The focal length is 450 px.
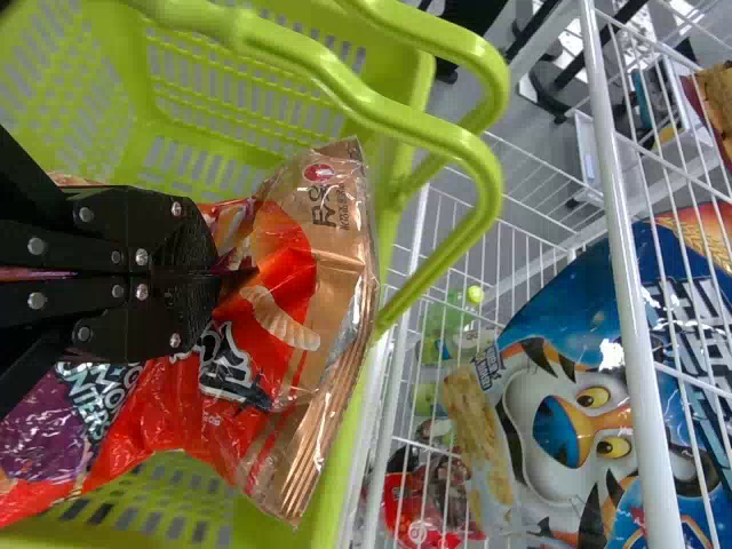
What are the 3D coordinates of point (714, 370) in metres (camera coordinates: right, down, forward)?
(0.239, 0.069, 0.311)

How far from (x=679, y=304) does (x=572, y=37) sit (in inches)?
104.02

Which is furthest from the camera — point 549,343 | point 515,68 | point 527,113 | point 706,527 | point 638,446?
point 527,113

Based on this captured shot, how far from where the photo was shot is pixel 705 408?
1.029 feet

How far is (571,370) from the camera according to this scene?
0.364 metres

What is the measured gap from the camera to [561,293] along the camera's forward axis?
400 millimetres

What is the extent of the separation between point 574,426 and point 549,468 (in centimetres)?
4.1

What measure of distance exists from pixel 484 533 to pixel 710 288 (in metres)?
0.290

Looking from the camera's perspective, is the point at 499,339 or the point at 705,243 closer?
the point at 705,243

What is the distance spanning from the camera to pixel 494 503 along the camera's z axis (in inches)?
15.72

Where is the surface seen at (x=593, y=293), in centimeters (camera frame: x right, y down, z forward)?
(18.2, 1.8, 36.8)

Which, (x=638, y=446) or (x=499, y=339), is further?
(x=499, y=339)

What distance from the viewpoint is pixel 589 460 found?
1.148ft

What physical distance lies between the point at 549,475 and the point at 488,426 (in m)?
0.064

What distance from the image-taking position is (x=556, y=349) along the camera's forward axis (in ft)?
1.231

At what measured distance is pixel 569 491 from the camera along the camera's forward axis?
0.352 meters

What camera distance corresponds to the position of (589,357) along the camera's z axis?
35.8 cm

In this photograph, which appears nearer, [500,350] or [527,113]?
[500,350]

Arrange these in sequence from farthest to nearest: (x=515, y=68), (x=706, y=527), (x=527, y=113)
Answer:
(x=527, y=113) > (x=515, y=68) > (x=706, y=527)

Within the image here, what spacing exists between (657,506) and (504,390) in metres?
0.231

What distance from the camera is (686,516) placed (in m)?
0.300

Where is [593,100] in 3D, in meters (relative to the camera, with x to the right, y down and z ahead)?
(0.154, -0.120, 0.311)

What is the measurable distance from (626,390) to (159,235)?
1.143ft
